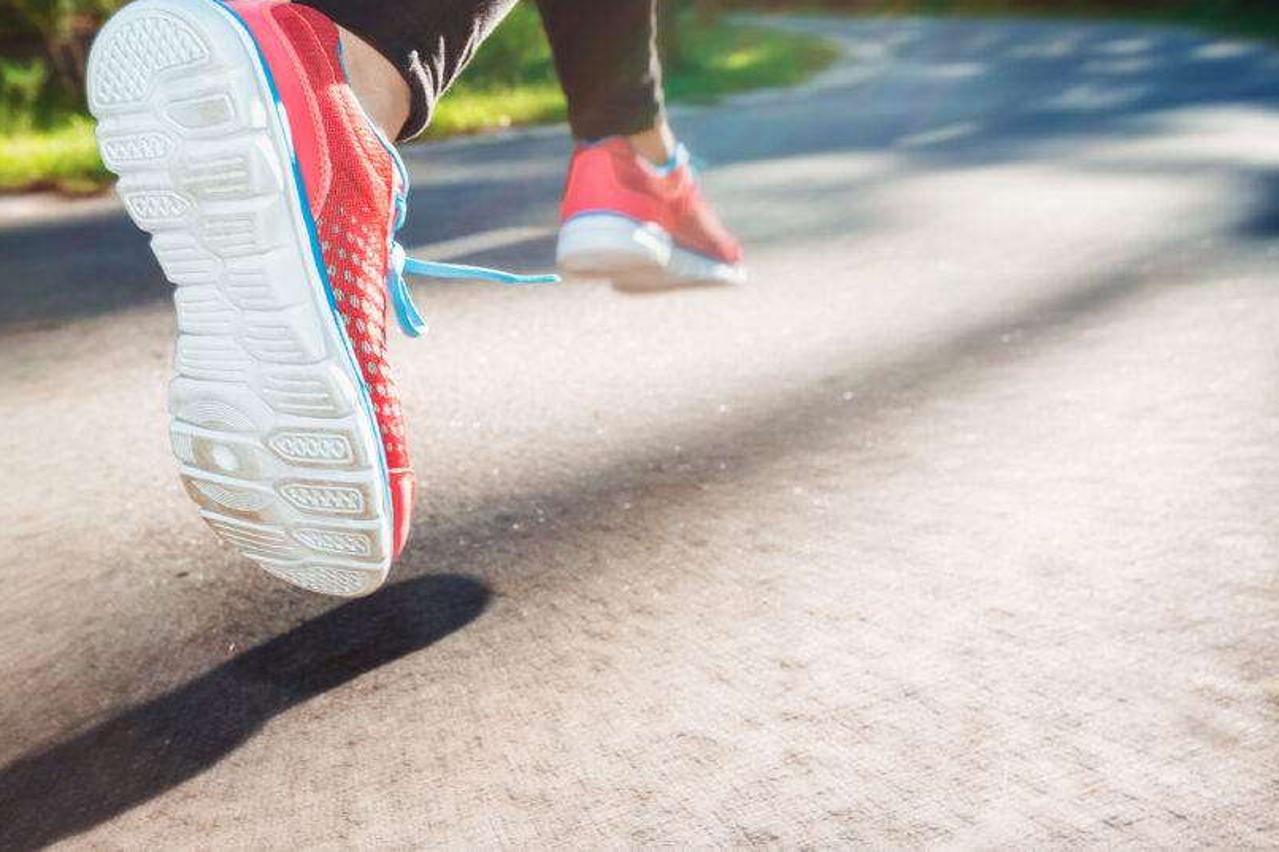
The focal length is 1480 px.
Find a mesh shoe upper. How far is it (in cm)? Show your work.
Position in the image: (343, 202)
Endpoints: (295, 7), (399, 551)
Apparent span = √((399 − 295)² + (551 − 7)²) = 554 px
Physical span ≈ 23.5 cm
Distance from the camera = focal length × physical span / apparent span = 1480 × 23.5 / 554 = 62.8 cm
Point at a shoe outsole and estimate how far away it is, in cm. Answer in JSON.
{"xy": [241, 297], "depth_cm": 61.5}
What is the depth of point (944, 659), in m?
0.58
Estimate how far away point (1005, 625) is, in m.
0.60
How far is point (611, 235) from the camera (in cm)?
90.3
